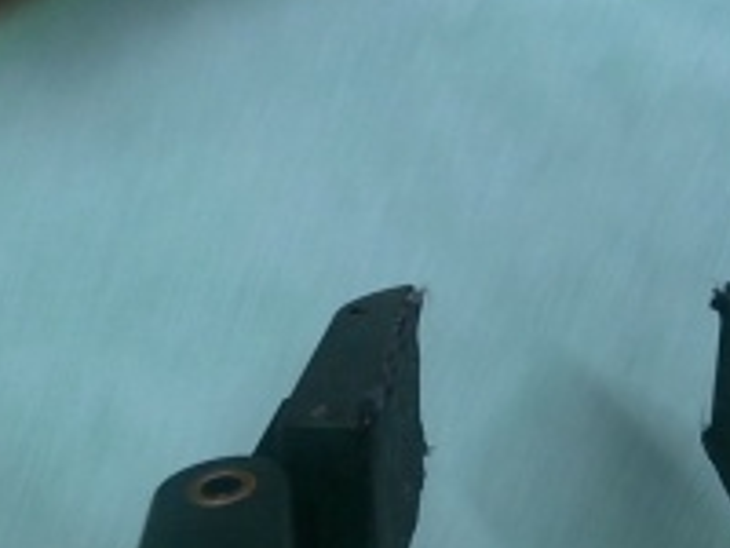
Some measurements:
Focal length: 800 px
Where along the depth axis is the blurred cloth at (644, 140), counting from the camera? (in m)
approximately 0.155 metres
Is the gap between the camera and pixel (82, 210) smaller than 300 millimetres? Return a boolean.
true
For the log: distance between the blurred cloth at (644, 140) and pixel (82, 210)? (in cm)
approximately 11.5 centimetres
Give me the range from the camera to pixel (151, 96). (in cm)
approximately 18.8 centimetres
